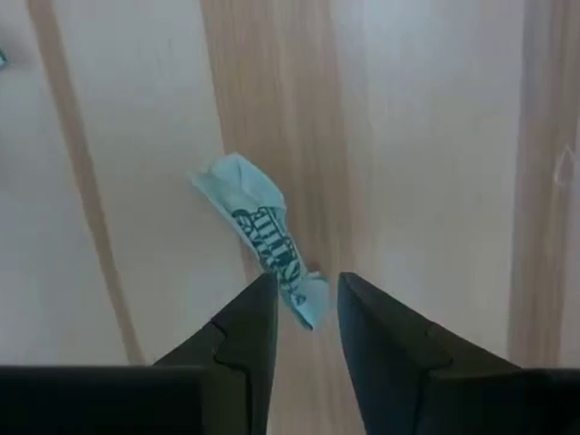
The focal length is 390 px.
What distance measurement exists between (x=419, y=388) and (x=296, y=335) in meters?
0.074

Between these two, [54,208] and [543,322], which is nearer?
[54,208]

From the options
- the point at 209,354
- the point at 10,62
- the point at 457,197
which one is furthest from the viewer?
the point at 457,197

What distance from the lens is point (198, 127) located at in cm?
10.8

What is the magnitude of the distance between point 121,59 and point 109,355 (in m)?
0.093

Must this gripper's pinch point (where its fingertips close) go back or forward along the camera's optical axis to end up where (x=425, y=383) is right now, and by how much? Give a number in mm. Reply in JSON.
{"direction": "back", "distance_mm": 50}

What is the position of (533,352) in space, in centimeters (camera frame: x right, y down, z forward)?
(8.7, 4.8, 14.4)

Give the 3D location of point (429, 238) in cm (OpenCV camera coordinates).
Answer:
(4.4, 0.7, 12.7)

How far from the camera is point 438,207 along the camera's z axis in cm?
12.5

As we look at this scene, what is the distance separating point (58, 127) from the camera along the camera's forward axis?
0.105m

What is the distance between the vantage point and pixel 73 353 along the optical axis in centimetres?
12.6

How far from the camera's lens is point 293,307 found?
4.89 inches

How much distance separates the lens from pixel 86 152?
108 millimetres

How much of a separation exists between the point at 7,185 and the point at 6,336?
51 mm

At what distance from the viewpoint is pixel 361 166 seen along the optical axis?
11.8 cm

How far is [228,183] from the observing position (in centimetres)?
11.2

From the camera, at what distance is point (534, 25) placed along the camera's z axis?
112 millimetres

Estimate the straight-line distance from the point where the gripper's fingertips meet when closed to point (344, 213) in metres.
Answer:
0.027

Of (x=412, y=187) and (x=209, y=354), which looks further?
(x=412, y=187)

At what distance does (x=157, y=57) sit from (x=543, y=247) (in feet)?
0.437

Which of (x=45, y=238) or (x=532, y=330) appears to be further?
(x=532, y=330)

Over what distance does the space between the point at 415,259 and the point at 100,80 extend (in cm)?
10.7

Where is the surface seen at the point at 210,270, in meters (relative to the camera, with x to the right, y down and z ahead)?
(-0.025, 0.016, 0.121)

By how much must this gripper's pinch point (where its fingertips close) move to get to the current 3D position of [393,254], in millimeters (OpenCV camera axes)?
(27, -8, 18)

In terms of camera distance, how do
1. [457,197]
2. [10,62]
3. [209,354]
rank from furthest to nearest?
[457,197], [10,62], [209,354]

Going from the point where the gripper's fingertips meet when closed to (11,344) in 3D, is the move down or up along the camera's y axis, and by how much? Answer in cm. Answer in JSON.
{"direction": "down", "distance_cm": 2.2}
